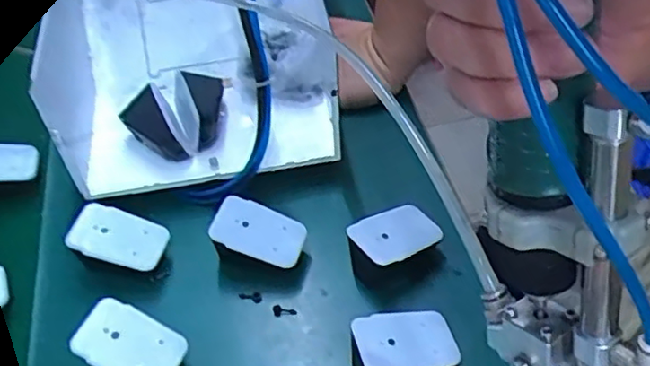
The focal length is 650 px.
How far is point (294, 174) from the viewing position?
55.4 centimetres

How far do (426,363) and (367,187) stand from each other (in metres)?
0.181

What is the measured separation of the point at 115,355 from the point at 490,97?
333 mm

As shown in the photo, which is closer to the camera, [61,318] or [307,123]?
[61,318]

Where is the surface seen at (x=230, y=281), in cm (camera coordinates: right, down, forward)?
(-7.5, 7.8, 51.0)

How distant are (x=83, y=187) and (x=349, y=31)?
308 mm

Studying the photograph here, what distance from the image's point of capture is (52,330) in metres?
0.509

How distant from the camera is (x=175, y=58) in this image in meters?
0.653

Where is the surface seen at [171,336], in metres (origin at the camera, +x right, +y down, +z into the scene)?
(-0.106, 0.106, 0.447)

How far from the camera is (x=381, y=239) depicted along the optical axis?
0.482m

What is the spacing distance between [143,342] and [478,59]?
33.4 cm

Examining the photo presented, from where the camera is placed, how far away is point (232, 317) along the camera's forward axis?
0.484m

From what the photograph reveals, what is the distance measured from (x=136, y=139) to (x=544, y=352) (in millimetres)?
416

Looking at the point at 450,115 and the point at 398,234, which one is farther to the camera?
the point at 450,115

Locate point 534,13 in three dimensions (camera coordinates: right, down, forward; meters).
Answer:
(0.057, -0.046, 0.176)

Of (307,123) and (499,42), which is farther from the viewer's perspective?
(307,123)

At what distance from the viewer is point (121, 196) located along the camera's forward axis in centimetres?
53.8

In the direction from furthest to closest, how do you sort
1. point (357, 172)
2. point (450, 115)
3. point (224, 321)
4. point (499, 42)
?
1. point (450, 115)
2. point (357, 172)
3. point (224, 321)
4. point (499, 42)

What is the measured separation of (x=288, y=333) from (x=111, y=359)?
124 mm

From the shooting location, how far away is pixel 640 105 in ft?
0.576

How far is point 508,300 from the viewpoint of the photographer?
282 millimetres

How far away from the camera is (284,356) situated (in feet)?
1.520

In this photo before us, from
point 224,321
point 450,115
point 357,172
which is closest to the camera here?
point 224,321
